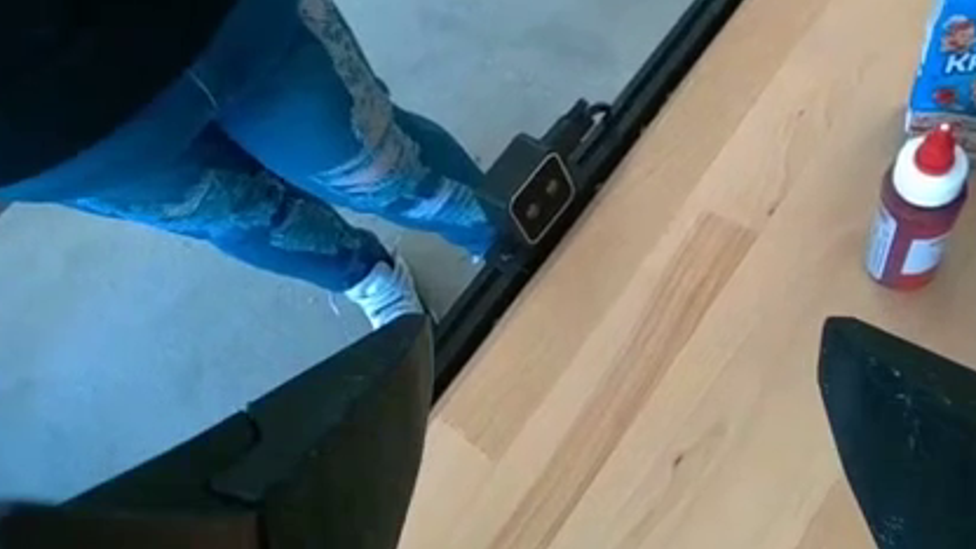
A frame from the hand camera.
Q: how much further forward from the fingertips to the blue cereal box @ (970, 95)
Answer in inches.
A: Estimated 10.4 in.
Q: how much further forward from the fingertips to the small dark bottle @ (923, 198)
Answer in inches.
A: Estimated 8.1 in.
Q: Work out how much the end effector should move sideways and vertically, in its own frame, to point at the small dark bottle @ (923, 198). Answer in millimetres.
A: Move 140 mm to the right and 47 mm down.
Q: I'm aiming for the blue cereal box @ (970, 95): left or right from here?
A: My answer: right.
